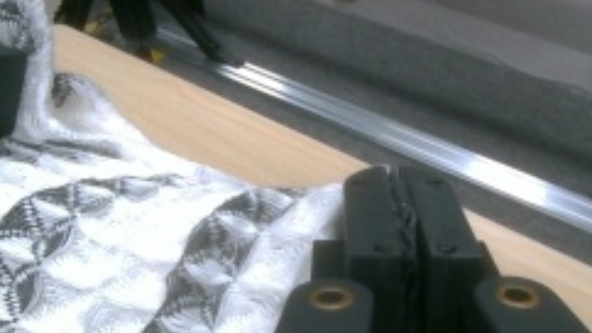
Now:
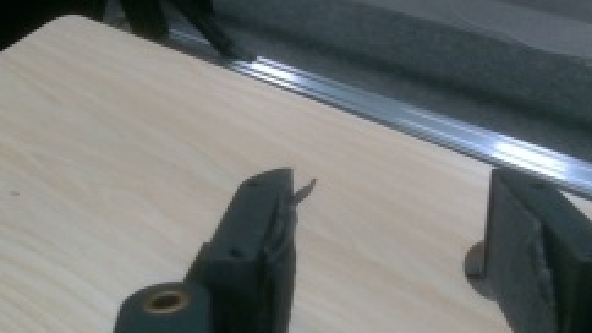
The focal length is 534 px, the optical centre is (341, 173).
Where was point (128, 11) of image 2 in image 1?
[115, 6]
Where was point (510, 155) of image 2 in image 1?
[486, 176]
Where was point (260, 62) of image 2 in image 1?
[247, 68]
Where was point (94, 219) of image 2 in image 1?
hidden
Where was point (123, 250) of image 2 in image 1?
hidden
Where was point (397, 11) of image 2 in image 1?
[387, 24]
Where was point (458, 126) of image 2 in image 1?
[442, 145]
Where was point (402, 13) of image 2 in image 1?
[392, 27]
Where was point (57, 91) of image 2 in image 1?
hidden
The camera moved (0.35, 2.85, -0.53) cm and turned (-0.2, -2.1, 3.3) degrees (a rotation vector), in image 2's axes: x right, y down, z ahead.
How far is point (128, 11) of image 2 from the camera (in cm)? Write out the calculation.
Same point in image 1: (115, 6)
Lens distortion: small
Without the rotation = (115, 6) rotated by (0.2, 2.1, -3.3) degrees = (128, 19)
Shift in y = 19 - 11 = 8 px, too small to triangulate
Estimated depth ≈ 154.9 cm
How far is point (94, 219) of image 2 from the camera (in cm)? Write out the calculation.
Same point in image 1: hidden, so can't triangulate
Estimated depth ≈ 40.4 cm
